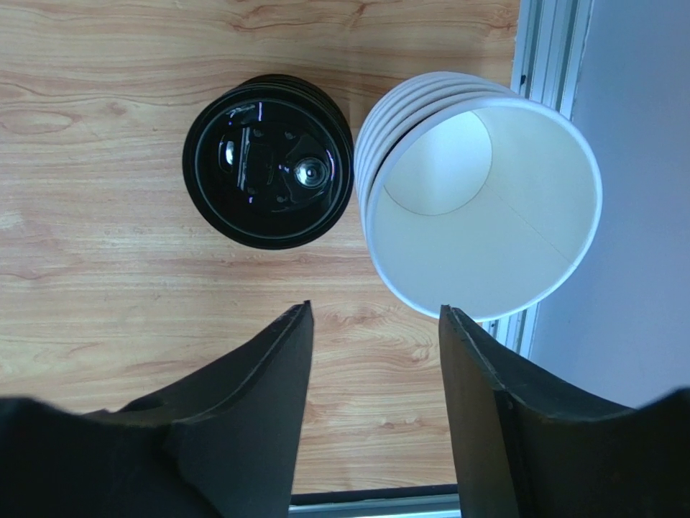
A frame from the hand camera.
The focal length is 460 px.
Q1. Along the viewing direction, how far away is point column 338, row 60? Give it in millimetres. Roughly is fine.
A1. 300 millimetres

Q2. From where the camera stands, is point column 351, row 39 or point column 678, row 57 closer?
A2. Point column 678, row 57

Q3. how far away is point column 185, row 396 from the camera in this shot
Give it in millimetres. Roughly is fine.
A3. 76 millimetres

Q4. At what distance from the camera does point column 18, row 29 appear? Give it in millimetres. Roughly is fine.
A4. 292 millimetres

Q5. Are the camera and point column 194, row 166 separated by more than 190 millimetres? (Y/N)
A5. Y

Q6. Tell me how far into the scene point column 112, row 364 sits, measured from the camera. Give it in millimetres. Roughly is fine.
A6. 397 millimetres

Q7. How far do you reckon point column 112, row 364 is from point column 185, row 396? Give it in millimetres. Roughly is fine.
A7. 367 millimetres

